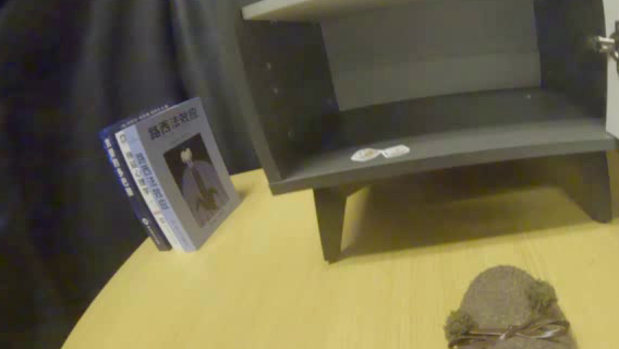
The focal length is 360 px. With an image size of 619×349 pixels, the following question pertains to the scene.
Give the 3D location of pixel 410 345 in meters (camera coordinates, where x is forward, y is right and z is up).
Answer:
(0.253, 0.075, -0.160)

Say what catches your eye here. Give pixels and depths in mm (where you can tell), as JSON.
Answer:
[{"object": "metal hinge", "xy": [614, 46], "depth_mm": 214}, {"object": "wooden floor", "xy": [204, 348], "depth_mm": 334}, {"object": "dark curtain", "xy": [72, 53]}, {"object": "small sticker", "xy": [380, 154], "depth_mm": 355}]

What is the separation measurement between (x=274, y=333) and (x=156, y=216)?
0.323m

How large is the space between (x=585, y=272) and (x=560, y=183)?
0.726ft

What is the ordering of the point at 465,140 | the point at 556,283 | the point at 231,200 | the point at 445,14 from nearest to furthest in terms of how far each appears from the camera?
1. the point at 556,283
2. the point at 465,140
3. the point at 445,14
4. the point at 231,200

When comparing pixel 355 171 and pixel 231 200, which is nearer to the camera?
pixel 355 171

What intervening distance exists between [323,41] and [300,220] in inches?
12.84

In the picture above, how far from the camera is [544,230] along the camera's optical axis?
13.06 inches

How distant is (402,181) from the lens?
574mm

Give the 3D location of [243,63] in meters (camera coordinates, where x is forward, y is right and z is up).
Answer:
(0.305, -0.067, 0.112)

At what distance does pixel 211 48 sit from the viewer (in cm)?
86.1

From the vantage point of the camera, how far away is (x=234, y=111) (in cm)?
90.9

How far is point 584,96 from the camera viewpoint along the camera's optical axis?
339mm

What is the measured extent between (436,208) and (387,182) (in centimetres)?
14.4

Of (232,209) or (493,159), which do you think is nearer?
(493,159)

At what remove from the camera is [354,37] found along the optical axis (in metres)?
0.550

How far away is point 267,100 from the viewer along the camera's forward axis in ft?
1.126

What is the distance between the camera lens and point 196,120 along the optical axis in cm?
59.5
